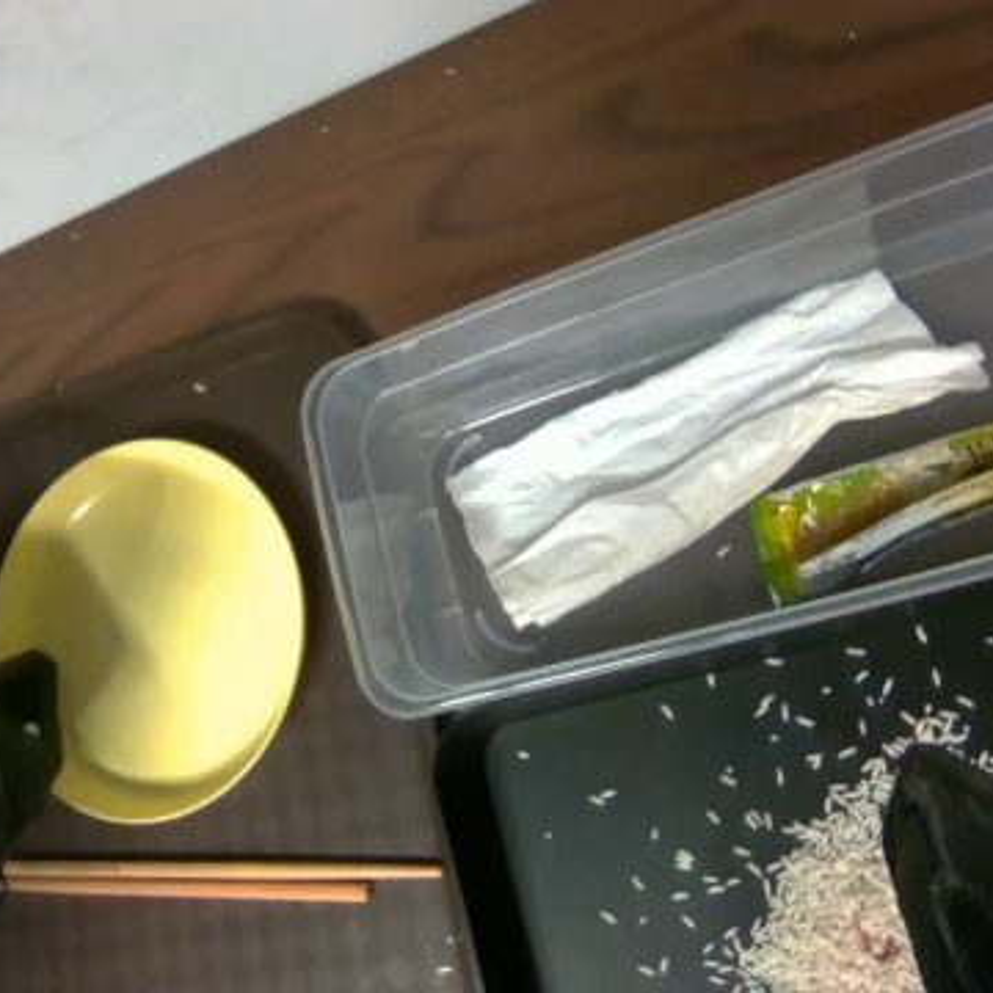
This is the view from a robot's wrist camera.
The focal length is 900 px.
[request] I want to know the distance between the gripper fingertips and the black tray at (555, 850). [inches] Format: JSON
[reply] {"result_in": 12.0}
